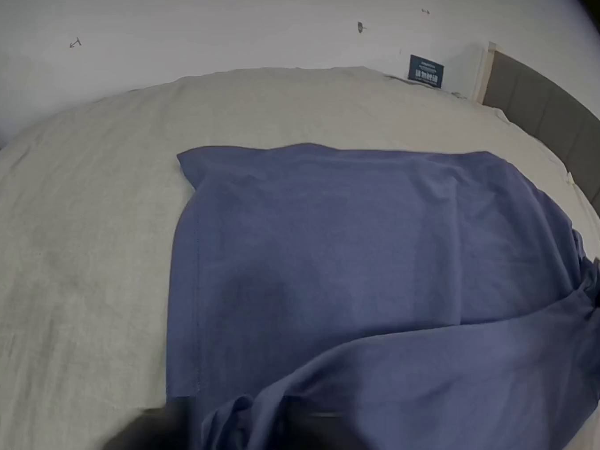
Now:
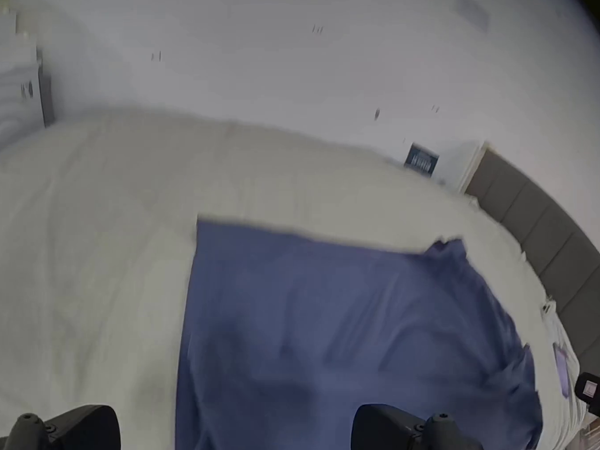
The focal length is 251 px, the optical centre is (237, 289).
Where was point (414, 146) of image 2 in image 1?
[414, 57]
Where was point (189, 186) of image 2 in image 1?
[112, 196]
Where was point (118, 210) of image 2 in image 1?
[19, 283]
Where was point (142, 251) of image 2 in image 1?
[46, 366]
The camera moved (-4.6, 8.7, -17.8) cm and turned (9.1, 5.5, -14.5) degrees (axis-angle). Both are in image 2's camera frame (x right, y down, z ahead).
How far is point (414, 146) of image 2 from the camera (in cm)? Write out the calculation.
Same point in image 1: (414, 57)
Lens distortion: too large to triangulate
Depth by eye ≈ 86.1 cm
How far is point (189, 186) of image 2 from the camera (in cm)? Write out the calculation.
Same point in image 1: (112, 196)
Lens distortion: too large to triangulate
Depth by eye ≈ 41.2 cm
